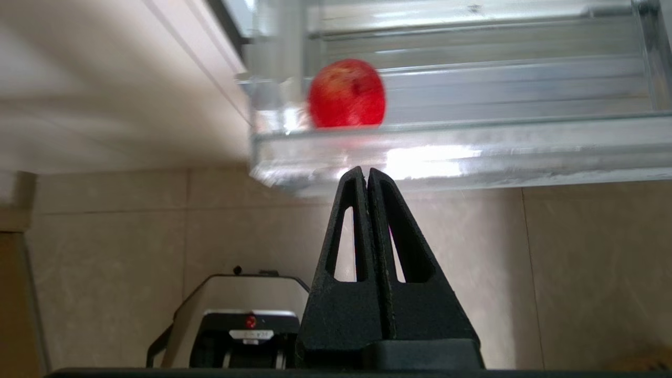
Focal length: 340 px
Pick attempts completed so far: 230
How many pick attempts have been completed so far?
So far, 230 pick attempts have been completed.
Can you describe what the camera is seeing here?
A black gripper with two tapered fingers points toward a clear, see-through container with a round red item in it. Below is a beige tiled floor, with a silver and black device near the bottom of the view. A pale panel fills the upper left.
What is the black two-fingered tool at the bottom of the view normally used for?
It is used for gripping and picking up objects.
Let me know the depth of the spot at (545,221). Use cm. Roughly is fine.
116
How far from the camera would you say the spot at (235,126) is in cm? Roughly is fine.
86
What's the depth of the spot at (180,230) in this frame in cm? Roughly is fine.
124
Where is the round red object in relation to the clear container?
The round red object is in the clear container.
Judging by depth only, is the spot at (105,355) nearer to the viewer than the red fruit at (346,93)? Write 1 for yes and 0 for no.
0
